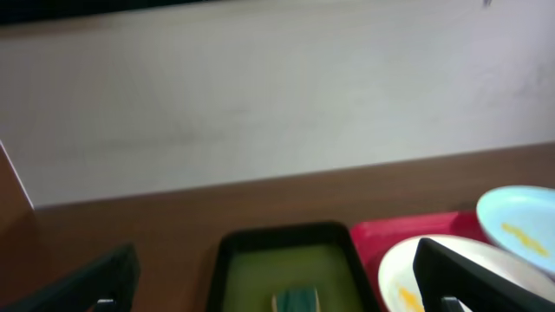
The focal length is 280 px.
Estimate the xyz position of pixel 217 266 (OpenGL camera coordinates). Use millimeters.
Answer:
(-81, -145, -371)

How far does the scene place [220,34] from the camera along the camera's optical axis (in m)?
0.552

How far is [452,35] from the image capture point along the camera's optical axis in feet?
1.909

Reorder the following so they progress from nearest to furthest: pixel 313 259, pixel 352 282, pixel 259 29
pixel 352 282 < pixel 313 259 < pixel 259 29

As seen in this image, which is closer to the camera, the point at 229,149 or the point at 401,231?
the point at 401,231

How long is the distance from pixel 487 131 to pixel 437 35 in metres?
0.275

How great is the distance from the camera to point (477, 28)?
57.9 cm

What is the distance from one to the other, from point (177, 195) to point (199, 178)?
0.062 meters

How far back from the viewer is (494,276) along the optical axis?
6.7 cm

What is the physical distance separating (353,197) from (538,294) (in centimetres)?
29.6

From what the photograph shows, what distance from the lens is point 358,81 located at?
1.984 ft

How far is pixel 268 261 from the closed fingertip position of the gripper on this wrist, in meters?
0.342

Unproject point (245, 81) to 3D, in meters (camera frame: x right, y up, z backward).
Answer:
(-0.068, 0.157, -0.590)

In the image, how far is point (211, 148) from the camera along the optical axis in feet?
2.096

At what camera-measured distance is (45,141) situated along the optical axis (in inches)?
23.77

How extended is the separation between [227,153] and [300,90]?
21.7 centimetres

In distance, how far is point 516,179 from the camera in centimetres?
55.7

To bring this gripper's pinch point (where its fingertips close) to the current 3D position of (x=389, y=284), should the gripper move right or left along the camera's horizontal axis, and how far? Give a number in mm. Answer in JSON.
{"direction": "right", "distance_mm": 139}

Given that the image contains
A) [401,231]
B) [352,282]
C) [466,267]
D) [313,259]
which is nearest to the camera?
[466,267]

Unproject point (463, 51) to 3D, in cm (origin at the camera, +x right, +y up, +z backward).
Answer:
(39.6, 22.5, -59.6)

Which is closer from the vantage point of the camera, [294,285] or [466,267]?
[466,267]

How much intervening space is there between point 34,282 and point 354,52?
69.2cm

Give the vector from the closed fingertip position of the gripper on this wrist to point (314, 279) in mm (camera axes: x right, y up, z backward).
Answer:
(49, -131, -281)

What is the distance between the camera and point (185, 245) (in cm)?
47.8

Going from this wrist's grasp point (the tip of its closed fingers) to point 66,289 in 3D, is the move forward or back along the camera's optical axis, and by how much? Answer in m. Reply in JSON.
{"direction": "back", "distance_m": 0.031}

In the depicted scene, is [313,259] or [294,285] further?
[313,259]

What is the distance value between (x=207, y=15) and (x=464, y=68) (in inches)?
21.76
